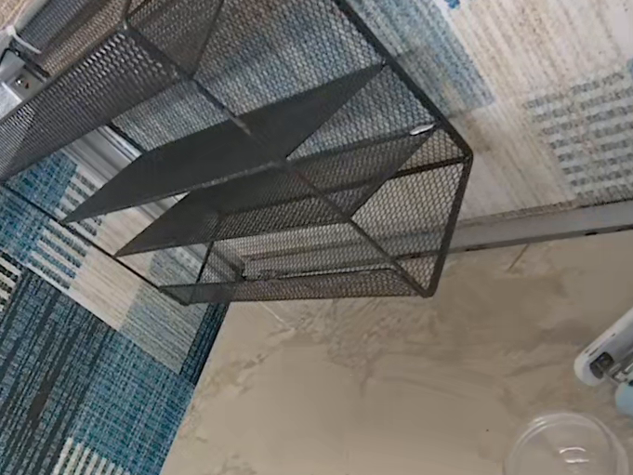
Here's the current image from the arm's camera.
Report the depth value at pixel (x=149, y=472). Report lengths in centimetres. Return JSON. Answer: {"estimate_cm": 78.1}
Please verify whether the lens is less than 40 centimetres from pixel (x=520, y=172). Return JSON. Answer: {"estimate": false}
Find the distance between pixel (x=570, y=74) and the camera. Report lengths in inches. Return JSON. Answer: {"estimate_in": 20.4}
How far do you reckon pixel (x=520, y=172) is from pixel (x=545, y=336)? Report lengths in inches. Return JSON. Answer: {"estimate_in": 5.4}
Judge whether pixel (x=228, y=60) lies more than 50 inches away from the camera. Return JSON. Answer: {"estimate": false}
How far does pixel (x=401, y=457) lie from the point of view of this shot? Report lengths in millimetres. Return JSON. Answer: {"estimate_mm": 535}
